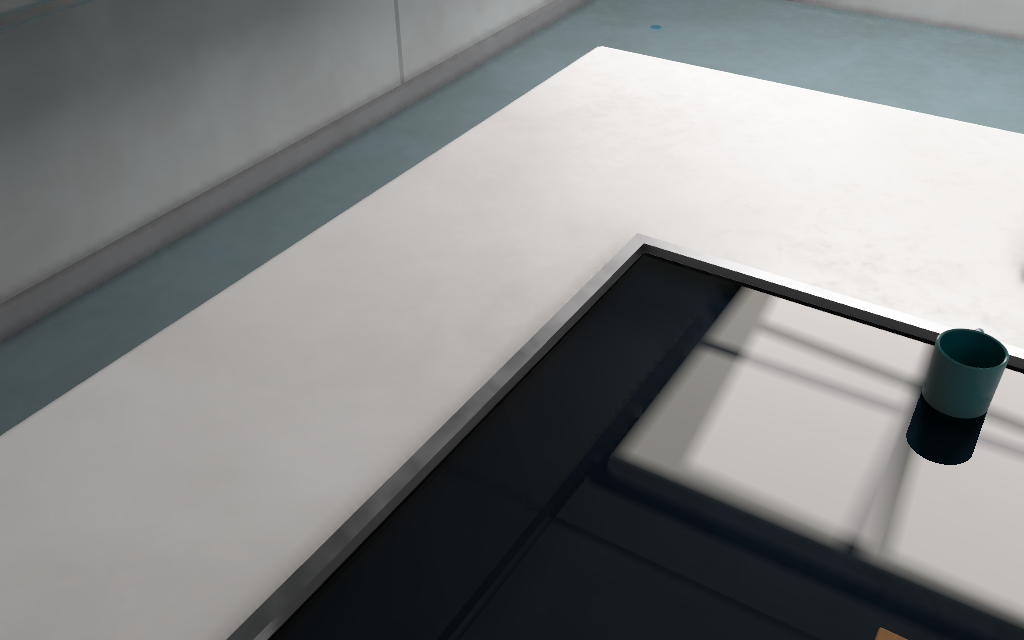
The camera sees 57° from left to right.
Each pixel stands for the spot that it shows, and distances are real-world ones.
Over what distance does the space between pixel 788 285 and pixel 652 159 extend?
43.3 cm

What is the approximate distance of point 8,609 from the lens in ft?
2.876

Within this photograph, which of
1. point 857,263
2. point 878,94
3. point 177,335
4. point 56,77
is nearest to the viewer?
point 177,335

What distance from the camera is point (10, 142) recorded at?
255.3 centimetres

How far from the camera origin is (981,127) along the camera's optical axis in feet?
5.509

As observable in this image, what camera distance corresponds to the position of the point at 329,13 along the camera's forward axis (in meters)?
3.432

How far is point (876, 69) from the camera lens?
13.788ft

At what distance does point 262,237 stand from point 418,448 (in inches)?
87.47

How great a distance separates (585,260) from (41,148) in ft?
6.397

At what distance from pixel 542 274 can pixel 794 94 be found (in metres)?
0.783

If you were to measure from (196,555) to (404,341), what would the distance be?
0.380 meters

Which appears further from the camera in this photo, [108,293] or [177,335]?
[108,293]

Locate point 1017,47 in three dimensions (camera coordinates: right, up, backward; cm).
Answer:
(233.7, 126.0, -439.9)

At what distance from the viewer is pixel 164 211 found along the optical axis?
3073mm

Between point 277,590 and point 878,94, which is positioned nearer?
point 277,590

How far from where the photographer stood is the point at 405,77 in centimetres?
392.8

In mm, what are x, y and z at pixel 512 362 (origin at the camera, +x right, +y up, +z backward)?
(1, -50, -1121)

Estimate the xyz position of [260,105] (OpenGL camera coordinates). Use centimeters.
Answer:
(-86.9, 74.1, -328.6)

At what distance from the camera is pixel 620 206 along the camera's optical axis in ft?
4.812

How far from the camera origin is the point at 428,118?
383.7cm

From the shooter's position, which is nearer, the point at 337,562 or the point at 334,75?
the point at 337,562

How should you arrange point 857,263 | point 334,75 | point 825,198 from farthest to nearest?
point 334,75
point 825,198
point 857,263

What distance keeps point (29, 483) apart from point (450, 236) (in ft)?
2.124
